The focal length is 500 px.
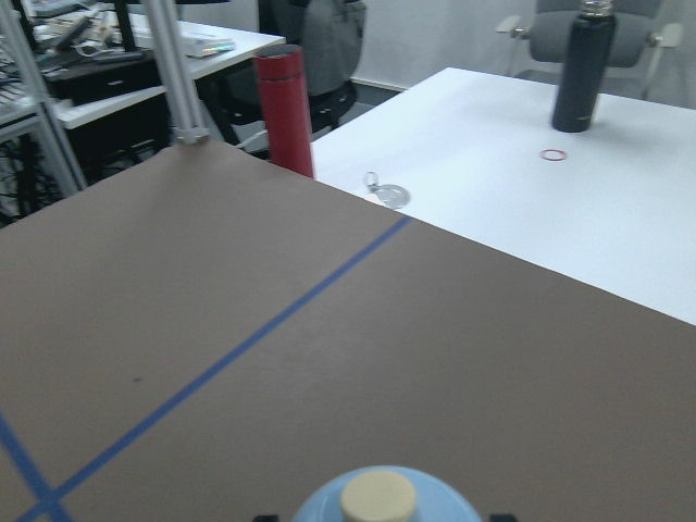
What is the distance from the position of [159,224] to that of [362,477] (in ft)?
1.733

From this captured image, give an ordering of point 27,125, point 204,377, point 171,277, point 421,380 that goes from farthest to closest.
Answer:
point 27,125
point 171,277
point 204,377
point 421,380

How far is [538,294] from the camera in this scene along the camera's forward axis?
0.449 m

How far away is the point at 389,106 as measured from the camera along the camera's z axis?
964 mm

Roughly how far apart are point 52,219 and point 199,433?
0.432m

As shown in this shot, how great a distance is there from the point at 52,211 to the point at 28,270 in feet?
0.425

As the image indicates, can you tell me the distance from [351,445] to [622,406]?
0.631 ft

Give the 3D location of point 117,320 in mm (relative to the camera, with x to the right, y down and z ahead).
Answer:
(-222, 55, 488)

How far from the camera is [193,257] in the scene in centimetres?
55.4

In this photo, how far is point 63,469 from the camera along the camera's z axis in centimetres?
36.7

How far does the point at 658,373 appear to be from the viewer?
0.371 metres

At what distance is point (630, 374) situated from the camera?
14.69 inches

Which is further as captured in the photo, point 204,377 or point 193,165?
point 193,165

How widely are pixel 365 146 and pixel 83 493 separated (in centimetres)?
65.0

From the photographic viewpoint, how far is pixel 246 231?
582mm

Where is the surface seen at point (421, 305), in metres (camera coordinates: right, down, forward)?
(0.066, 0.038, 0.456)

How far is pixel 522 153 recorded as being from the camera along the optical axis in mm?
823

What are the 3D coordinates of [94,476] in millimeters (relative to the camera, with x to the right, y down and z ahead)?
(-181, 153, 359)

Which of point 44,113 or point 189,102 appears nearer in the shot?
point 189,102

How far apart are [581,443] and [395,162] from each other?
1.787ft

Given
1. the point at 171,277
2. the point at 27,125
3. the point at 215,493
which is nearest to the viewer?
the point at 215,493

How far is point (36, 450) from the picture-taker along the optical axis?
1.254 feet

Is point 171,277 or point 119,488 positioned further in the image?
point 171,277
